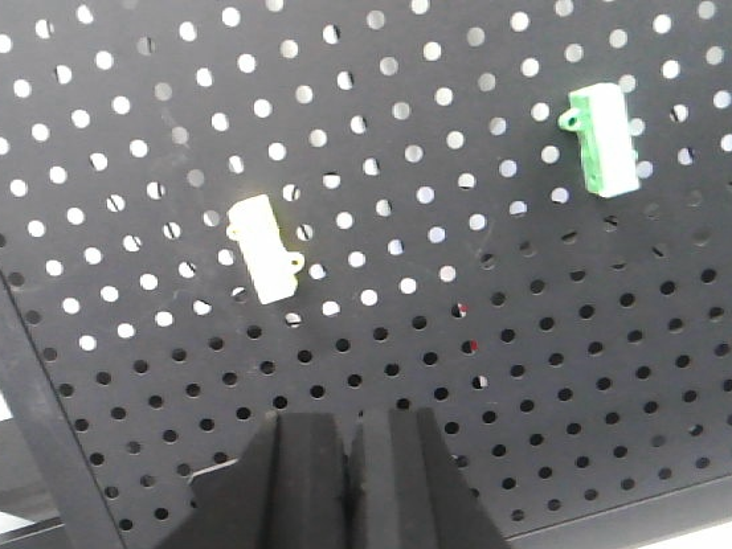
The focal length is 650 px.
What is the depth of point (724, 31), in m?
0.23
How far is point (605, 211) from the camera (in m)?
0.24
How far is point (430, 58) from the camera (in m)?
0.23
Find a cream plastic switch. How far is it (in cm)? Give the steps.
Location: (265, 249)
Edges: (243, 200), (290, 297)
Size in pixels = √((290 - 243)² + (297 - 200)²) = 108 px
True size ≈ 3.8 cm
Depth = focal length · true size / size in pixels = 650 · 3.8 / 108 = 22.9 cm
